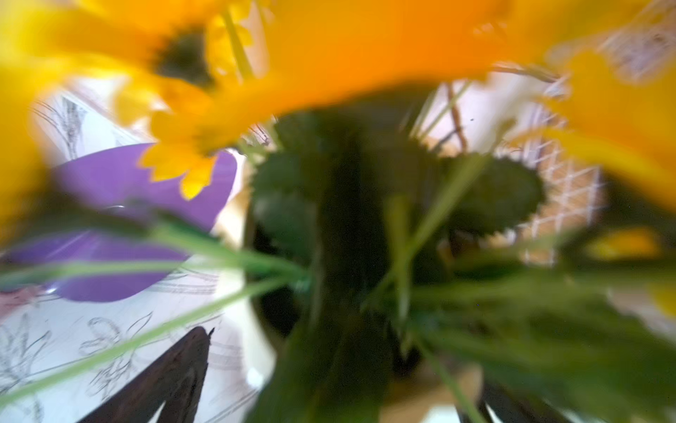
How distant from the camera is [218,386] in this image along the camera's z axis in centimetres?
11.7

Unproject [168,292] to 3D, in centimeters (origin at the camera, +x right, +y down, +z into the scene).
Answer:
(-8.5, 4.3, 12.7)

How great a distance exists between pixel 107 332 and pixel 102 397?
0.026 metres

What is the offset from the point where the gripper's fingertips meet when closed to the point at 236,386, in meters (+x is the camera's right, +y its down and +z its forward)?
(-0.045, 0.033, 0.022)

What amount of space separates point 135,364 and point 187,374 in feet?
0.210

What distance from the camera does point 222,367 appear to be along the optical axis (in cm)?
11.9

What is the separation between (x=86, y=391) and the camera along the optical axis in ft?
0.364

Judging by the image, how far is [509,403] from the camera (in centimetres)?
6.5

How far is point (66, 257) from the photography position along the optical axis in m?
0.113

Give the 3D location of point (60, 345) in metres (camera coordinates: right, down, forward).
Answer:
(-0.130, 0.064, 0.115)

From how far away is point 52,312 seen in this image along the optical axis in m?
0.119

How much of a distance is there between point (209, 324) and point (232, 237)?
82mm

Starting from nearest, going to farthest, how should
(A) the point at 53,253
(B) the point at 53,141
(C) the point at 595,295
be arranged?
1. (C) the point at 595,295
2. (A) the point at 53,253
3. (B) the point at 53,141

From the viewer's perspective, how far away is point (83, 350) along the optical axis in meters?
0.116

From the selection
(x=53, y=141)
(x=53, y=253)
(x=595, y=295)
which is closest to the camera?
(x=595, y=295)

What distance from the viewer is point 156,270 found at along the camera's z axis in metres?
0.126

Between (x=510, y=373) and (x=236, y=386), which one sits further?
(x=236, y=386)

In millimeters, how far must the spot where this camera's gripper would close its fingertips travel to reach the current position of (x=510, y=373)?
62

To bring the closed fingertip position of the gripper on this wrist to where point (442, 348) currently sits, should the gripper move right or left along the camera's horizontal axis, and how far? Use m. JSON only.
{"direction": "right", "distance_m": 0.029}

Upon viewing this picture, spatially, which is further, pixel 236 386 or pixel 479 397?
pixel 236 386

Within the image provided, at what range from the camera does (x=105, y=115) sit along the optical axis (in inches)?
5.99

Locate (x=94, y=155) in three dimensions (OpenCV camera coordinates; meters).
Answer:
(-0.124, -0.025, 0.126)

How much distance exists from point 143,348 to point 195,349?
0.061m

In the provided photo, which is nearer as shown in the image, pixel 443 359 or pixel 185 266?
pixel 443 359

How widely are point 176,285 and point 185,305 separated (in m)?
0.011

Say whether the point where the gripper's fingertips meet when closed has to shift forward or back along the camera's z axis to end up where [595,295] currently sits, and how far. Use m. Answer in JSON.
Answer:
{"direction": "back", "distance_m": 0.046}
